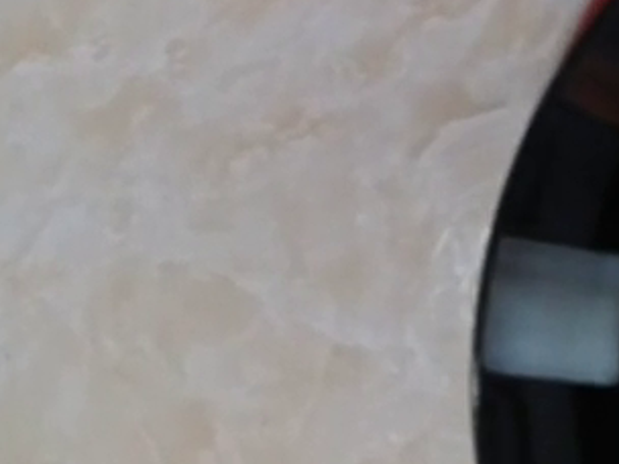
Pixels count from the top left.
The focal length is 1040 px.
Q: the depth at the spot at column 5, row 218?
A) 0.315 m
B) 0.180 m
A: A
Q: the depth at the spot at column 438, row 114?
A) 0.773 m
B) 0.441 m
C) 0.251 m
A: C
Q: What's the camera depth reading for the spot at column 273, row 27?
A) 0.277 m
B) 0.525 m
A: A
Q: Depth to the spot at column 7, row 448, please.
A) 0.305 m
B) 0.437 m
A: A
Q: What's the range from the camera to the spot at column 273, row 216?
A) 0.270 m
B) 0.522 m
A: A
